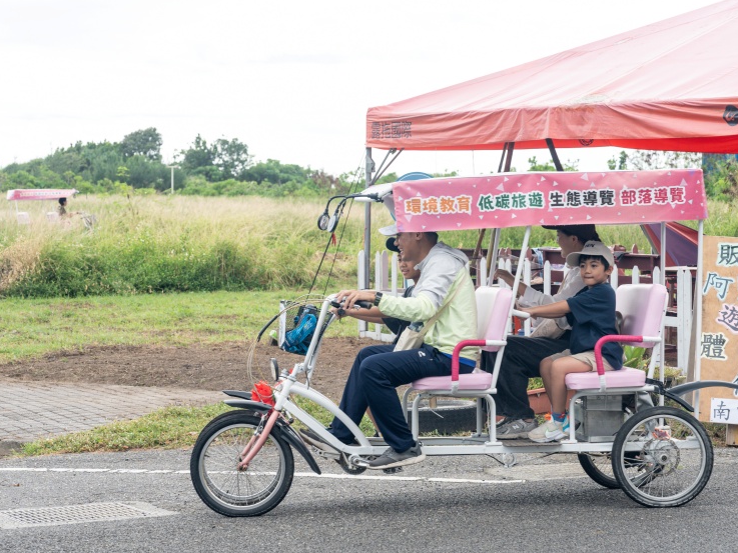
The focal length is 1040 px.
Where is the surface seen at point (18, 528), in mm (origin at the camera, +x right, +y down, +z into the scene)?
(-1940, 1397, 5800)

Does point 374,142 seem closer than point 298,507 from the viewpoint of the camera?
No

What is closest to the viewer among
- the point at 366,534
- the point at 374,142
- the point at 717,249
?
the point at 366,534

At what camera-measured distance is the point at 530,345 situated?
6573 mm

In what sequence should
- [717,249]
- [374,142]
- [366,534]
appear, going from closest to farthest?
[366,534] < [717,249] < [374,142]

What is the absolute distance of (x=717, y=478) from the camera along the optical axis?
686cm

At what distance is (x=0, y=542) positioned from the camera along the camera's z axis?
5.49m

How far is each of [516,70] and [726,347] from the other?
555 cm

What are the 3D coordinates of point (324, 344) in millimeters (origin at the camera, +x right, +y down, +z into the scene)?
(-566, 876, 13431)

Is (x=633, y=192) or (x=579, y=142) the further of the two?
(x=579, y=142)

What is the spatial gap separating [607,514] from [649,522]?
0.27 meters

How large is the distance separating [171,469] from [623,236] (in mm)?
14865

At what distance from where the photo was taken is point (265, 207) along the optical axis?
2919cm

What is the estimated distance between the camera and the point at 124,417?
9.17m

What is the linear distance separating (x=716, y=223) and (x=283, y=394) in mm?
16207

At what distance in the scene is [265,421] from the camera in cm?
587

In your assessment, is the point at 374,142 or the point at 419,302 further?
the point at 374,142

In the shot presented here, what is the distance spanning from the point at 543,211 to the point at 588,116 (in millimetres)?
3842

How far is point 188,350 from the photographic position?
13.0 metres

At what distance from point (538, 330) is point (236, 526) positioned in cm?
238

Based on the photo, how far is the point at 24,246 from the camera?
19555 mm

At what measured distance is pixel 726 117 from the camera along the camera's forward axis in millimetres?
8782

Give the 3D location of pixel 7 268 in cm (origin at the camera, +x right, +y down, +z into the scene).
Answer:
(-667, -15, 1943)
